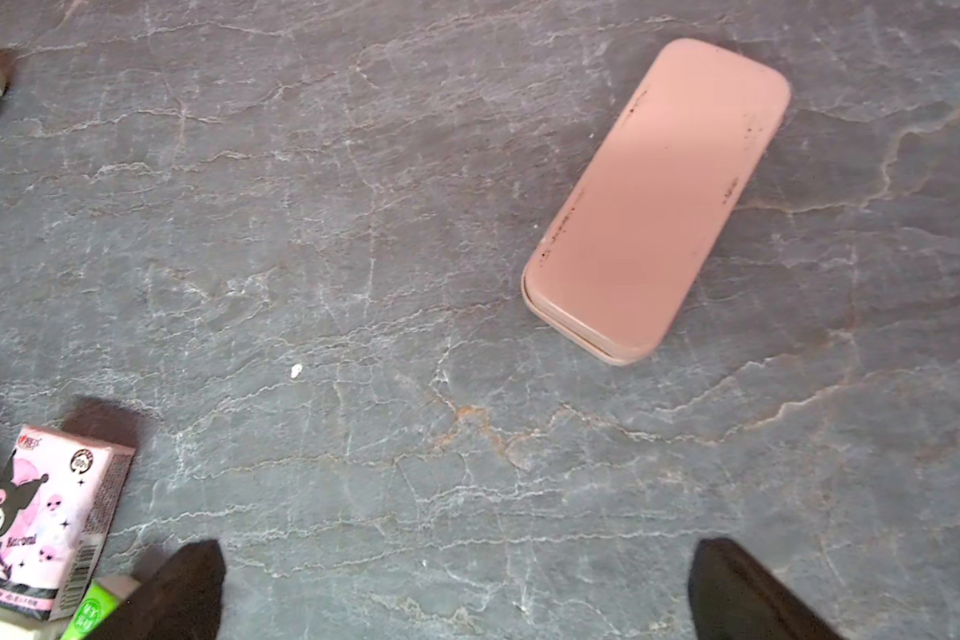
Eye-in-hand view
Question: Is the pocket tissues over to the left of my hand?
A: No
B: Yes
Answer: B

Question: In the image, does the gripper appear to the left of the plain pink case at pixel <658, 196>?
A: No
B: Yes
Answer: B

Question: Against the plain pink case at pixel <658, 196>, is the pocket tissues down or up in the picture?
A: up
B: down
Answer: B

